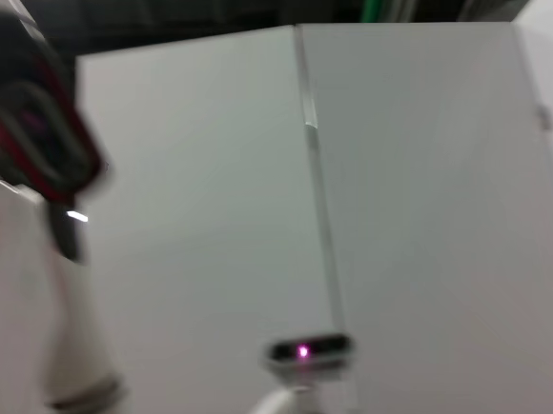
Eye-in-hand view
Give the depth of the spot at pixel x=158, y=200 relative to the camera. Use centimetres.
89.8
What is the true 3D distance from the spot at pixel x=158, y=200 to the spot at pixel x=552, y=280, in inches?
24.3
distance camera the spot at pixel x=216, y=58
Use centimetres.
100.1
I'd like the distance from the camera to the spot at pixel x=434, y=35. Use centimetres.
102.7
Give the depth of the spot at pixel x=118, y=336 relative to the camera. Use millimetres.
821
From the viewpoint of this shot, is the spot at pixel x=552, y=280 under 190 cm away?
yes
